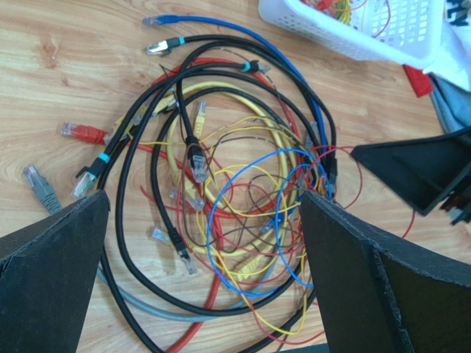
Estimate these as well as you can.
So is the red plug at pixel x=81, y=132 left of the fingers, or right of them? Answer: left
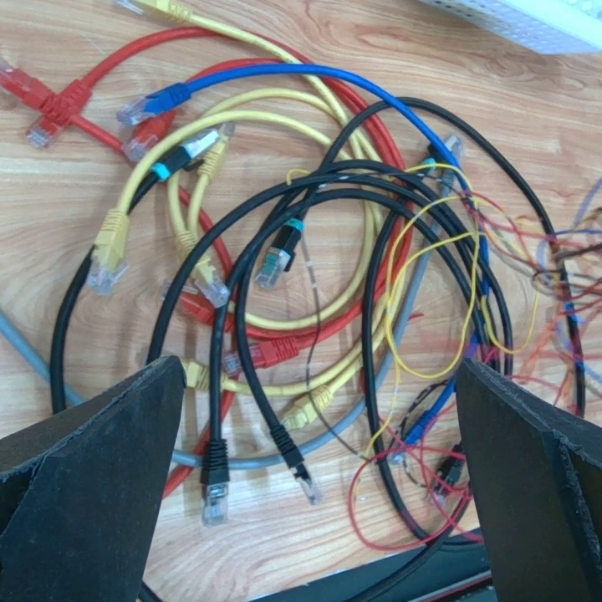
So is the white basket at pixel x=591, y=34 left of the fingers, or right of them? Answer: right
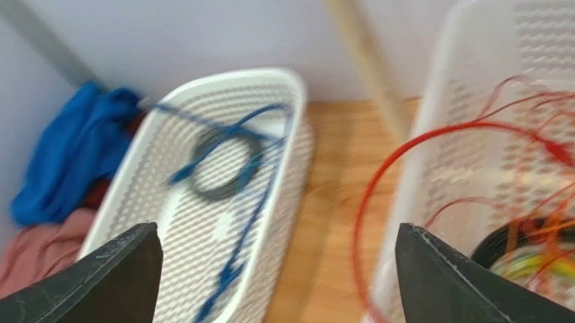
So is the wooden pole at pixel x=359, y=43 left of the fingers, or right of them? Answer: right
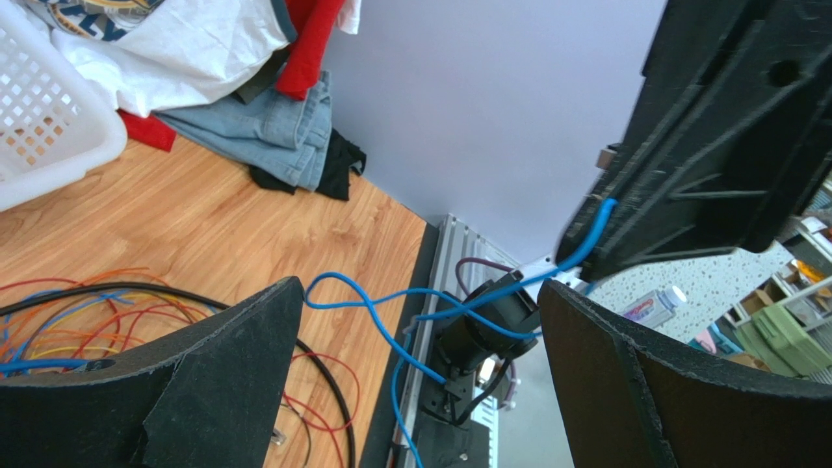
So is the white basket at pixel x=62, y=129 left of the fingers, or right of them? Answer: left
